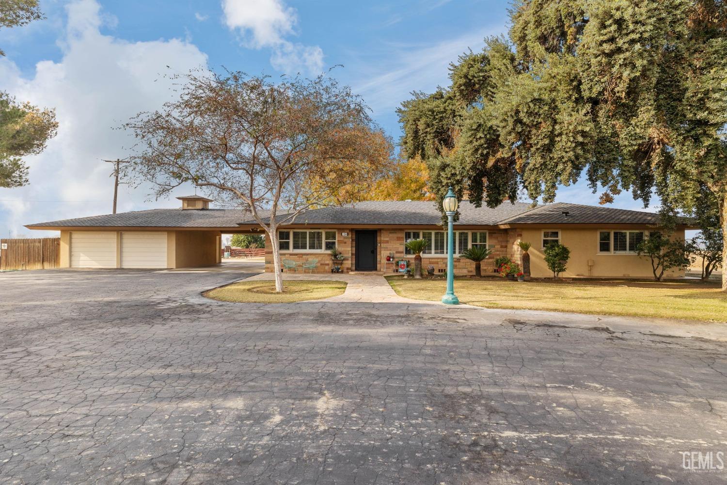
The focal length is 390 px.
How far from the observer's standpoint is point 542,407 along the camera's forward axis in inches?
150

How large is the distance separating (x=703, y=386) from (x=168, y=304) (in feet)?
34.8

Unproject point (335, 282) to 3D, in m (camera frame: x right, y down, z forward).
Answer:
(-1.12, 1.61, 15.91)

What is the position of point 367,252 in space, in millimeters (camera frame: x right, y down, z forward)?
(195, 532, 21094)

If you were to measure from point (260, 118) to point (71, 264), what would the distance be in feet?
62.4

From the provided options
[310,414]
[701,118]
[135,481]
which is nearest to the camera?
[135,481]

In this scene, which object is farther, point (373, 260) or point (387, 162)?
point (373, 260)

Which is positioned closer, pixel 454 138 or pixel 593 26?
pixel 593 26

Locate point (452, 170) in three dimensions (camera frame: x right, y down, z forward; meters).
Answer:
(3.48, -2.80, 15.41)

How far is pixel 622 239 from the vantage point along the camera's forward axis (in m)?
19.2

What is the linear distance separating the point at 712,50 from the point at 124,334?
1706 centimetres

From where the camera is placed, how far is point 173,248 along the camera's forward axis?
2352 centimetres

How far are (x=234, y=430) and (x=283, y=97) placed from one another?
35.0ft

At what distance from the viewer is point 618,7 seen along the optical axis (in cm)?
1136

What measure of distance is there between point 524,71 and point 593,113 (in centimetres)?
511

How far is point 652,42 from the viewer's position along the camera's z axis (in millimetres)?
11422

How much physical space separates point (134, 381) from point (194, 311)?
4877 millimetres

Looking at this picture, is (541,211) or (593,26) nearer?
(593,26)

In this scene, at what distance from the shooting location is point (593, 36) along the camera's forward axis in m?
11.9

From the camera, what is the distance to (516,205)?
23.7 metres

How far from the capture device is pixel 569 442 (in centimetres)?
312

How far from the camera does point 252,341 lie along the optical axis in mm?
6328

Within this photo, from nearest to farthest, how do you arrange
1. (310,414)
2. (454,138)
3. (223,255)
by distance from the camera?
(310,414)
(454,138)
(223,255)
